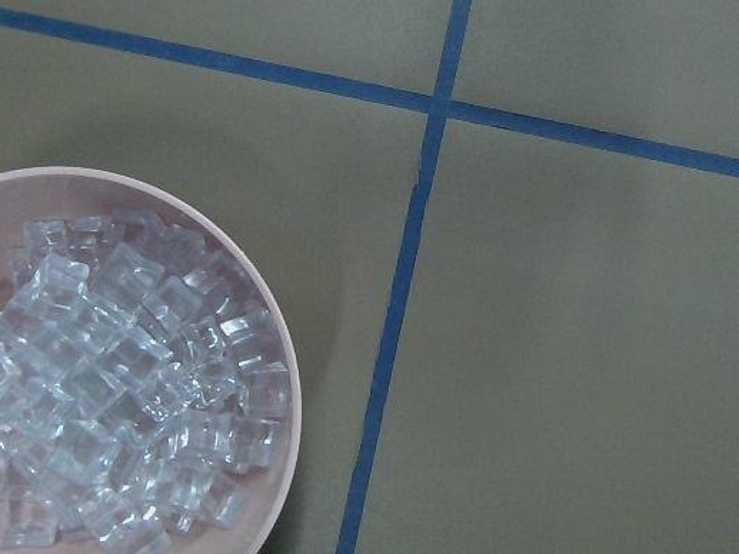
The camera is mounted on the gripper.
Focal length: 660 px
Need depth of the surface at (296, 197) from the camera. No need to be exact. 14 inches
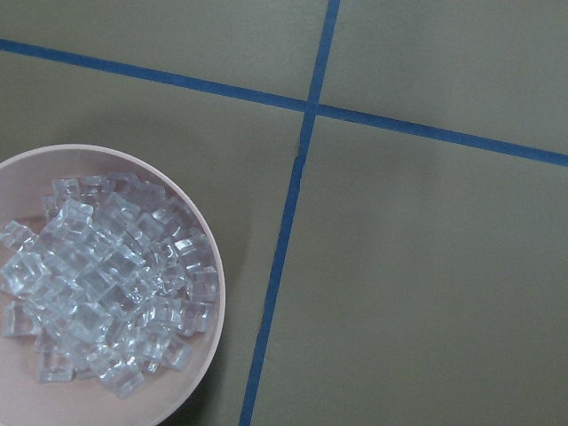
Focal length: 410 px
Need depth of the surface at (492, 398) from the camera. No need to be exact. 14 inches
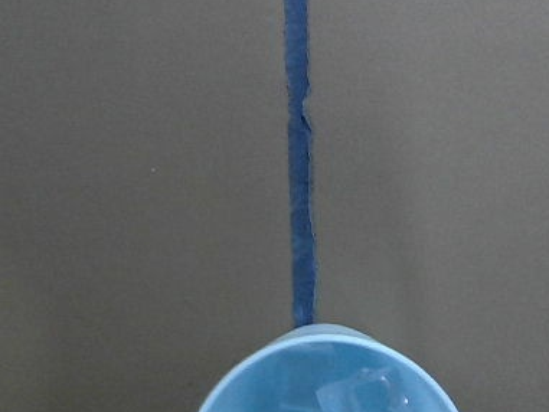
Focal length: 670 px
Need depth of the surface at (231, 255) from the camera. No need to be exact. 10 inches
